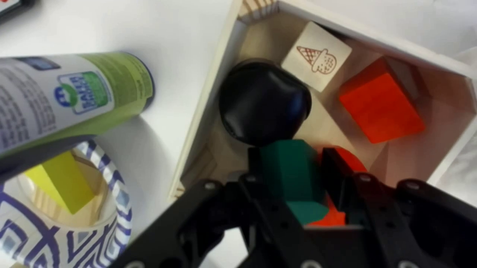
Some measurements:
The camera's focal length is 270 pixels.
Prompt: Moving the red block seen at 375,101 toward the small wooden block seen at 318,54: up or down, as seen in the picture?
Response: up

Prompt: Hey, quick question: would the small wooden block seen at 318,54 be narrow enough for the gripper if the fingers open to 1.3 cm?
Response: No

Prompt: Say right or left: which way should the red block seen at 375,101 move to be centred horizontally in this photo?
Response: left

